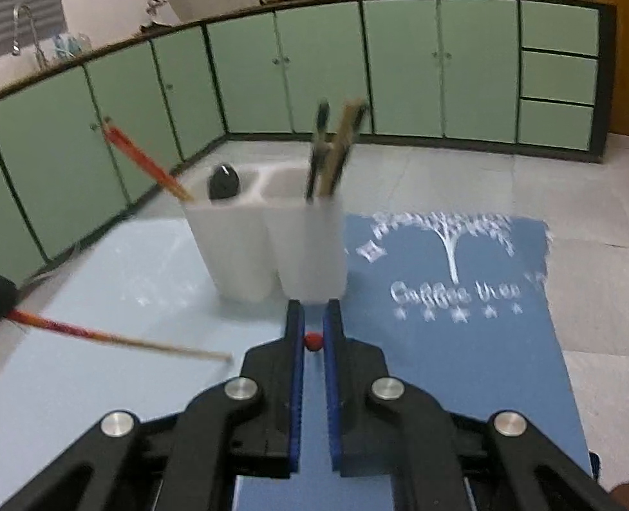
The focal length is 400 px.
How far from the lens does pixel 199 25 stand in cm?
187.4

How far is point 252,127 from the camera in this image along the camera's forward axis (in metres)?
2.219

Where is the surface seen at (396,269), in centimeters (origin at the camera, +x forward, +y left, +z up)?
(41.5, -8.7, -1.5)

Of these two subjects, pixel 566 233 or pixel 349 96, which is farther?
pixel 349 96

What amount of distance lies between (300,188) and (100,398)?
0.280 meters

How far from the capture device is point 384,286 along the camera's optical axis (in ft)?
1.300

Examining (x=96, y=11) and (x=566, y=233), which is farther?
(x=96, y=11)

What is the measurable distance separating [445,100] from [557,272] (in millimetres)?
1007

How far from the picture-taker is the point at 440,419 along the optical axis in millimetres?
72

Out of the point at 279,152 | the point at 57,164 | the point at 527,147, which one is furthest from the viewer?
the point at 279,152

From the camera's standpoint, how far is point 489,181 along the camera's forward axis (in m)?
1.524

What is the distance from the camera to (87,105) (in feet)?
4.469

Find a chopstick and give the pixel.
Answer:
(118,338)

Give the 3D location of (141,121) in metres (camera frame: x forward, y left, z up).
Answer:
(1.672, 0.823, 0.619)

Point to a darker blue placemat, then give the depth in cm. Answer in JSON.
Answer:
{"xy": [472, 343], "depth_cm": 32.2}

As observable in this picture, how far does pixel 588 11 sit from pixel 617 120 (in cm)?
93.6

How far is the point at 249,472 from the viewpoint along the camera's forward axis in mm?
71

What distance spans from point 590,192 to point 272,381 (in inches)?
68.39

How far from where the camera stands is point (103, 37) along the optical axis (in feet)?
6.032
